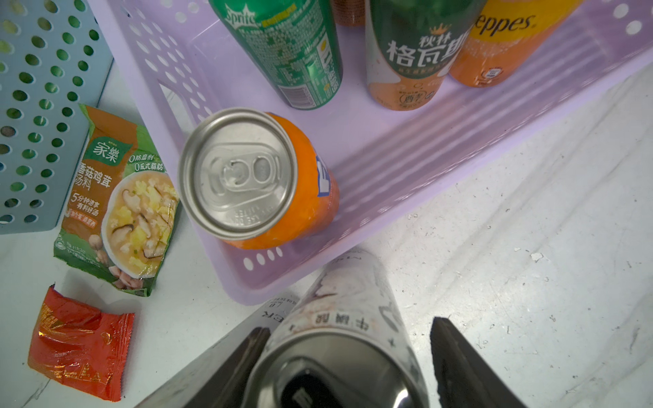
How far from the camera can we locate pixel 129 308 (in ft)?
0.749

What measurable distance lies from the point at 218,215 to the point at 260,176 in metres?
0.025

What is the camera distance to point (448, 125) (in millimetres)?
197

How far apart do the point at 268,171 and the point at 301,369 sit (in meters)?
0.069

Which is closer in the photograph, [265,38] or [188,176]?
[188,176]

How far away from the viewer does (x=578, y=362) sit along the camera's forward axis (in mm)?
182

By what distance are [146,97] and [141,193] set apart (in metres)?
0.117

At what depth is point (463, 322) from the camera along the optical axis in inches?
7.60

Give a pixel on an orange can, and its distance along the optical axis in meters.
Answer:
(257, 176), 0.098 meters

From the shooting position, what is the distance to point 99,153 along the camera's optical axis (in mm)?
226

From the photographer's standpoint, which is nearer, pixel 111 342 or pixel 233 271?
pixel 233 271

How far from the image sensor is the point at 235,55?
0.221 meters

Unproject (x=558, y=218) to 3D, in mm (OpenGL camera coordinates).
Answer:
(180, -10, -187)

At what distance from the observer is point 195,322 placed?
220 mm

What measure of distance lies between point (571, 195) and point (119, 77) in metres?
0.437

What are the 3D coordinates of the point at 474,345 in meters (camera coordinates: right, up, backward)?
(0.114, -0.111, -0.192)

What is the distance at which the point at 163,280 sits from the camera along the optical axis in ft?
0.738

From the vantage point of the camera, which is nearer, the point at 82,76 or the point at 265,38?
the point at 265,38
